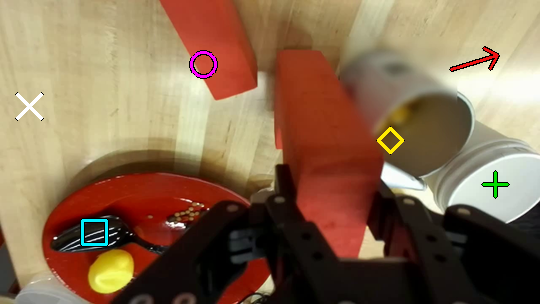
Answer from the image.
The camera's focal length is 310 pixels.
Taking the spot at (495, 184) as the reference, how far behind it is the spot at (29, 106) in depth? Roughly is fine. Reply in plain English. Around 0.05 m deeper.
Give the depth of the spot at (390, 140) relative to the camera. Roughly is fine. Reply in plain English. About 0.26 m.
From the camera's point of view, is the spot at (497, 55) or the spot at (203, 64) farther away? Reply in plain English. The spot at (497, 55) is farther.
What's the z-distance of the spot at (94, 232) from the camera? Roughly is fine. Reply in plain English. About 0.32 m.
